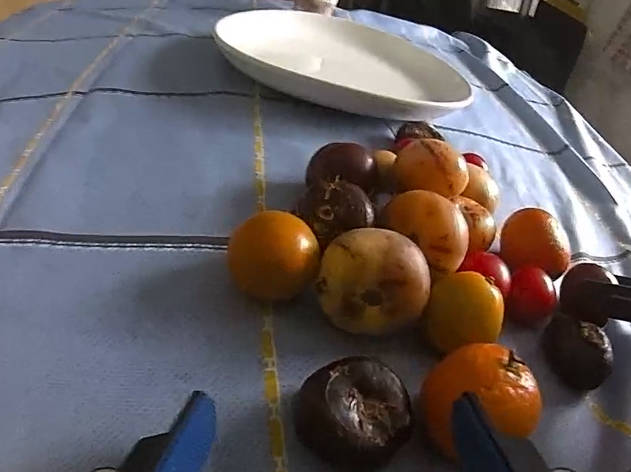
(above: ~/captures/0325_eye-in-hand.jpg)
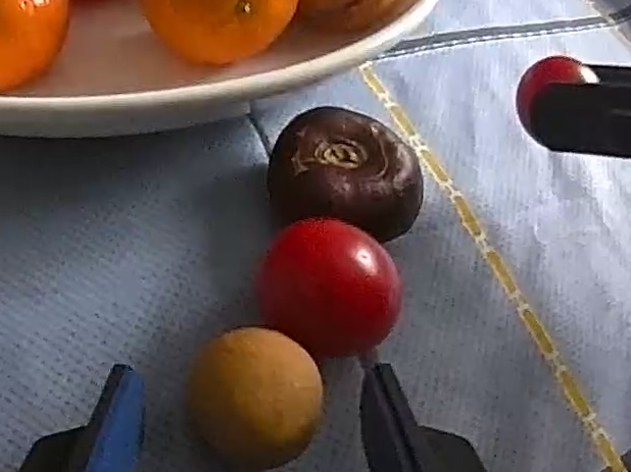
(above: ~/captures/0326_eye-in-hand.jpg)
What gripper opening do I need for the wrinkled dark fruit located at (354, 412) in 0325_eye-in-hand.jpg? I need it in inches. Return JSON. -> {"result_in": 1.5}
